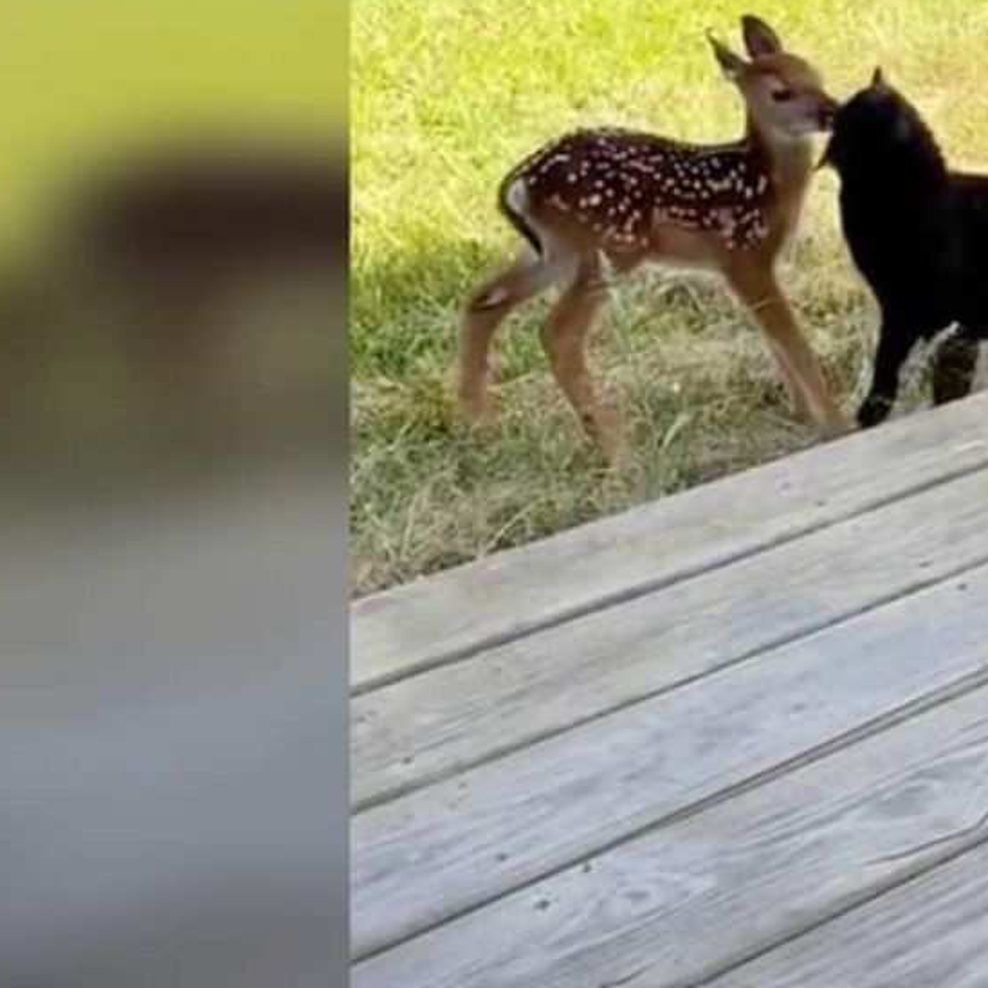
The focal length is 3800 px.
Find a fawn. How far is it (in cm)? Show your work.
Location: (664, 224)
Edge pixels: (460, 381), (833, 100)
Span in pixels = √((833 - 460)² + (381 - 100)²) = 467 px
Real span ≈ 53.0 cm
Depth = focal length × real span / span in pixels = 3800 × 53.0 / 467 = 431.3 cm
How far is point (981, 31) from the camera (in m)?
4.561
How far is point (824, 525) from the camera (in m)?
3.950
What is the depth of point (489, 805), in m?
3.340
